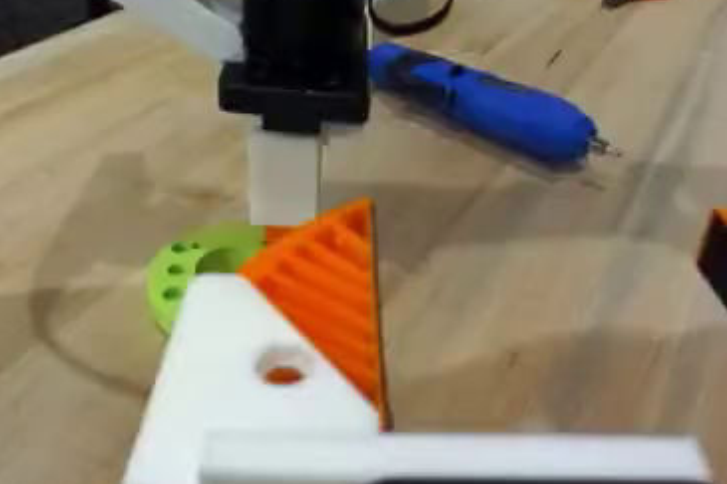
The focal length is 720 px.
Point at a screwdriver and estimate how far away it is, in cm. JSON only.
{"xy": [518, 116], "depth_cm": 51.8}
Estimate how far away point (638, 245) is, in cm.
45.3
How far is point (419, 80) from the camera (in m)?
0.573
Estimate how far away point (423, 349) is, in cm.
37.6
